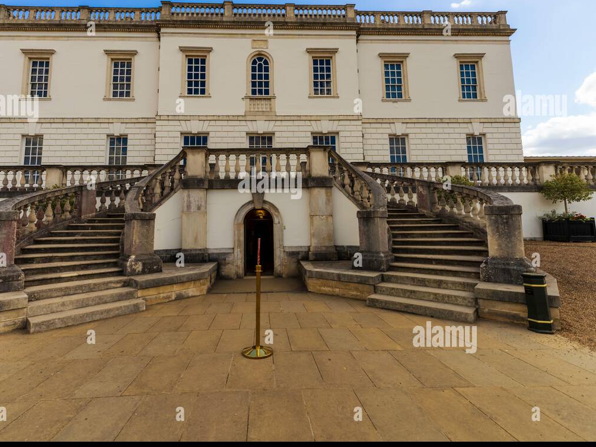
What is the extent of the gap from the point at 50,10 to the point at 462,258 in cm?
2394

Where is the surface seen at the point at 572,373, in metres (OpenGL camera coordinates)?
(3.28, -1.80, -3.85)

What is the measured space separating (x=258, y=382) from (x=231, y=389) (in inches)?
13.0

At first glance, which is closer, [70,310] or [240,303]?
[70,310]

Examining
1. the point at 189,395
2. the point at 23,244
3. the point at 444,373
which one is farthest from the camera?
the point at 23,244

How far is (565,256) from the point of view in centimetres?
984

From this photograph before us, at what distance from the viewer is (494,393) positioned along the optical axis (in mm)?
3293

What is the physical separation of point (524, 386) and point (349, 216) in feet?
19.6

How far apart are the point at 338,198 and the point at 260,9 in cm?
1387

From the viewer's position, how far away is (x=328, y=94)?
52.5 feet

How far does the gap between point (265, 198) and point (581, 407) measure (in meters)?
7.67

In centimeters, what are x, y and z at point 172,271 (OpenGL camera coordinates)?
(-331, -125, -705)

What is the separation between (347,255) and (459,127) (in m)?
13.3

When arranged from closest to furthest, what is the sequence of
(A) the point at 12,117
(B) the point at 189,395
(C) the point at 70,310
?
(B) the point at 189,395, (C) the point at 70,310, (A) the point at 12,117

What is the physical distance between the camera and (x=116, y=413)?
2.59 metres

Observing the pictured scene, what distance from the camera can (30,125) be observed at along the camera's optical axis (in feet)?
45.3

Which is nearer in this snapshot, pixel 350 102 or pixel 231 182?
pixel 231 182

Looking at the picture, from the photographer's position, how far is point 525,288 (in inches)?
212

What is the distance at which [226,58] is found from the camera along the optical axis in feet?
49.4

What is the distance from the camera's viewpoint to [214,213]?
8.99 m

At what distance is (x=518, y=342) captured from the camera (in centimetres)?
474

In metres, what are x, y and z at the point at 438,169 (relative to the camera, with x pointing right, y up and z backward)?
(6.51, 2.60, -13.85)
